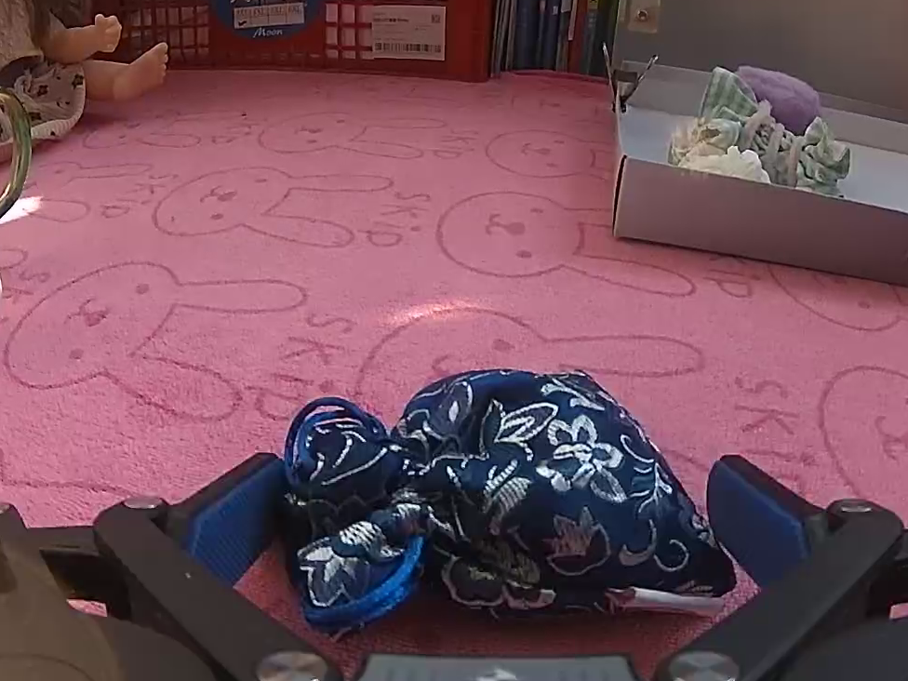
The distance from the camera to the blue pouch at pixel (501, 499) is 11.8 cm.
